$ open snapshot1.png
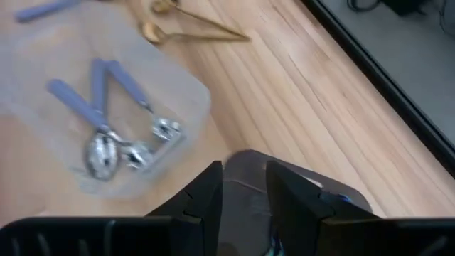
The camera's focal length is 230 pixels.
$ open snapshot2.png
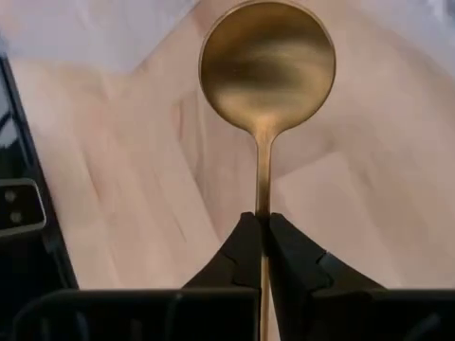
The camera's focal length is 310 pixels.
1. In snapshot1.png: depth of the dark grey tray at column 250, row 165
The dark grey tray at column 250, row 165 sits 29.7 centimeters from the camera.
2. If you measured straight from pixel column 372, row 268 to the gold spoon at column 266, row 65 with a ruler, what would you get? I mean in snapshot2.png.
Measured in 3D, the distance from pixel column 372, row 268 to the gold spoon at column 266, row 65 is 12.4 centimeters.
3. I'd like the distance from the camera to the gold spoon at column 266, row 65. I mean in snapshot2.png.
The depth of the gold spoon at column 266, row 65 is 9.8 centimeters.
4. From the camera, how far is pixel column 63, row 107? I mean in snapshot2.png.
In camera coordinates, pixel column 63, row 107 has a depth of 27.6 centimeters.
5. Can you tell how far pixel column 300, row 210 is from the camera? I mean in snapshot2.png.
In camera coordinates, pixel column 300, row 210 has a depth of 17.7 centimeters.
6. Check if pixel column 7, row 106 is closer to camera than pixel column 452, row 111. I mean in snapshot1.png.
yes
